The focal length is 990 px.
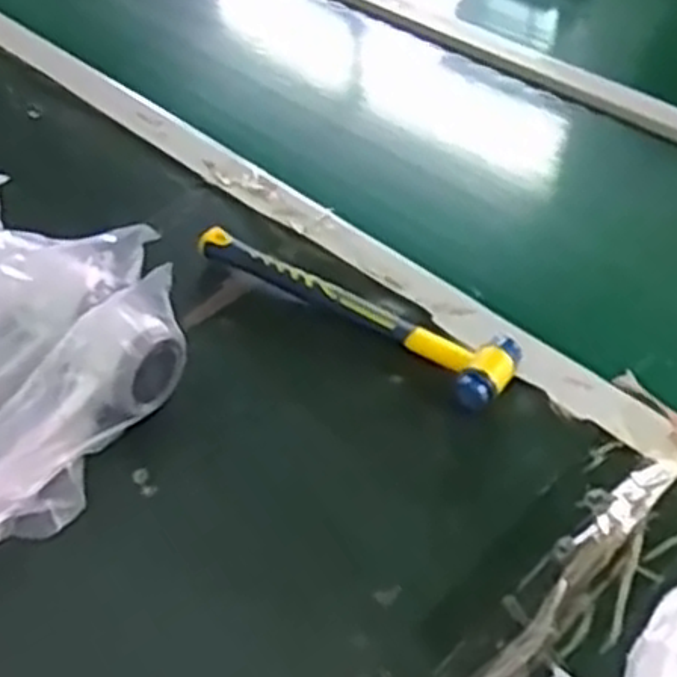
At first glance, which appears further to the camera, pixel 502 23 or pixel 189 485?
pixel 502 23

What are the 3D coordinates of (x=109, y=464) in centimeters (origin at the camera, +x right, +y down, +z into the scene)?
(-13.9, 7.5, 61.2)

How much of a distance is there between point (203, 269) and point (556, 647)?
366 mm

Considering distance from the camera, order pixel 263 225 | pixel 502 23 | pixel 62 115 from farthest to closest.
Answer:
1. pixel 502 23
2. pixel 62 115
3. pixel 263 225

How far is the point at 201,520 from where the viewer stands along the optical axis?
58.8 centimetres

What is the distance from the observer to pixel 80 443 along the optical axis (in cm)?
60.0

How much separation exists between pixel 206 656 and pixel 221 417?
0.152 metres

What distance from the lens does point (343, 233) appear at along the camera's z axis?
0.779 metres

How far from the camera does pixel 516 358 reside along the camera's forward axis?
26.21 inches

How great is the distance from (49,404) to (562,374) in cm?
32.7

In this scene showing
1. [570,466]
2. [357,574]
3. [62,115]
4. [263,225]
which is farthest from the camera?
[62,115]

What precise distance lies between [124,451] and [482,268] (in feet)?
1.749

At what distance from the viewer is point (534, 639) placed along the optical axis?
0.534m

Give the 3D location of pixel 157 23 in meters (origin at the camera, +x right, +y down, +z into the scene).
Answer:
(-0.206, -0.359, 1.081)

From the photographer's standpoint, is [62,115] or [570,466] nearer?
[570,466]

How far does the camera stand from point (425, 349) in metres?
0.665

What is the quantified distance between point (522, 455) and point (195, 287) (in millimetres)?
270

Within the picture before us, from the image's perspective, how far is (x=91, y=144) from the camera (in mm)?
864

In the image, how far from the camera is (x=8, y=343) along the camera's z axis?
606 millimetres

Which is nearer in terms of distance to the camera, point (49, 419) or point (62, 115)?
point (49, 419)

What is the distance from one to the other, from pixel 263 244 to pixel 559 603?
0.342 meters

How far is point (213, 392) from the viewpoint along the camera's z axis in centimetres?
65.0

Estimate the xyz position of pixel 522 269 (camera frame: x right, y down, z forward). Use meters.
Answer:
(0.187, -0.073, 1.025)
